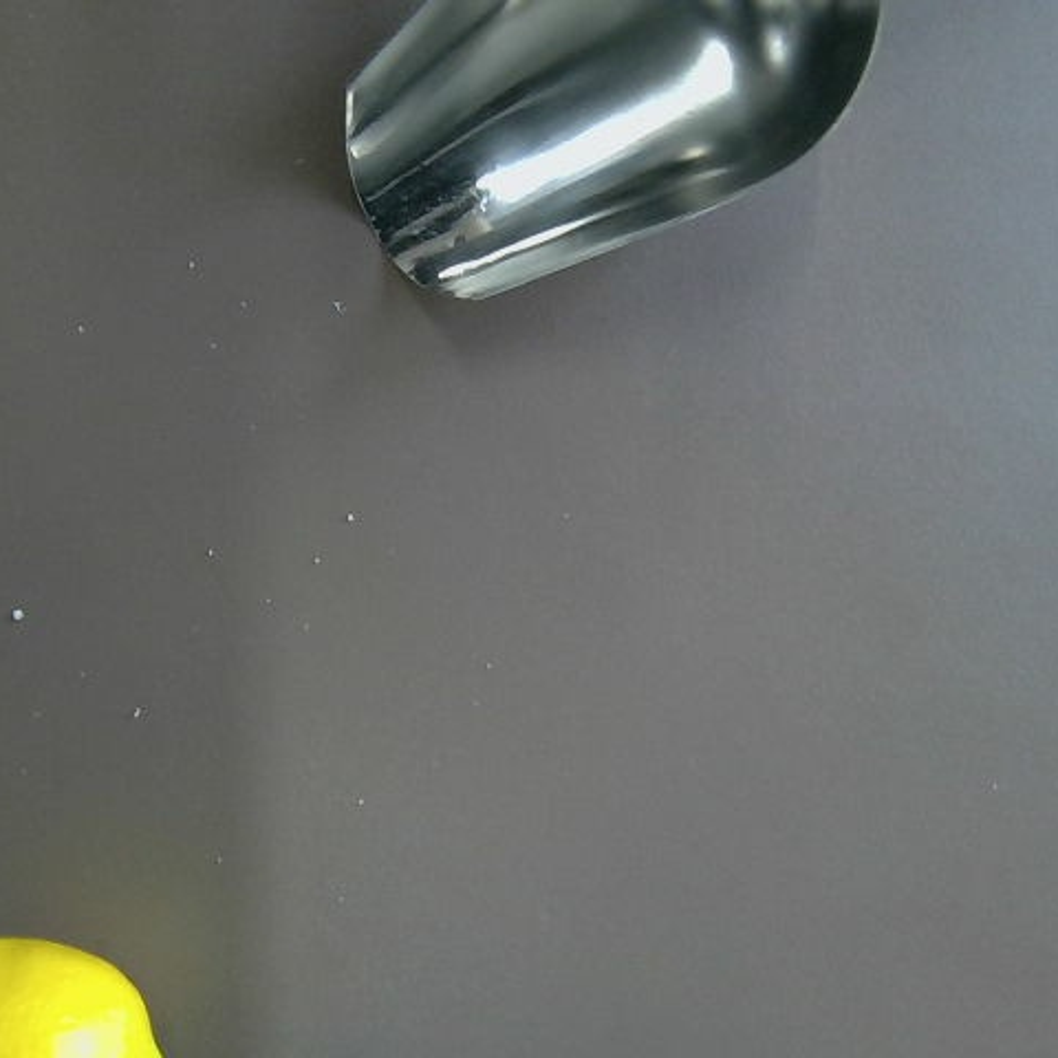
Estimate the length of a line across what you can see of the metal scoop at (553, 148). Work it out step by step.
Real size ≈ 12.6 cm
Opposite edges: (347, 148), (807, 148)
Size in pixels = 807 - 347 = 460 px
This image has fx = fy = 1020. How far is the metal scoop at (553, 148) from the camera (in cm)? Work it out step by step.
Depth = focal length · real size / size in pixels = 1020 · 12.6 / 460 = 27.9 cm
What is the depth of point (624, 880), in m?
0.322
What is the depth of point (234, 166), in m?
0.303
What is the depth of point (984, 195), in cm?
31.5
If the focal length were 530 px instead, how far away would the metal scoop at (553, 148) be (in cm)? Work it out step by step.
Depth = focal length · real size / size in pixels = 530 · 12.6 / 460 = 14.5 cm
